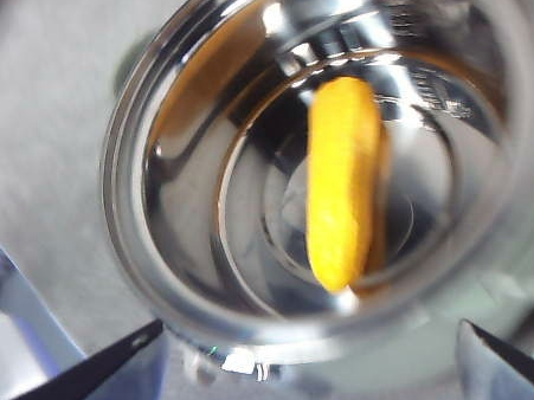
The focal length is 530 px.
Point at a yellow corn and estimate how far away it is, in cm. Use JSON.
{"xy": [341, 197], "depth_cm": 29.2}
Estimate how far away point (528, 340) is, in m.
0.31
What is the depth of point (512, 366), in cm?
10.5
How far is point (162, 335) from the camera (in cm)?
12.3
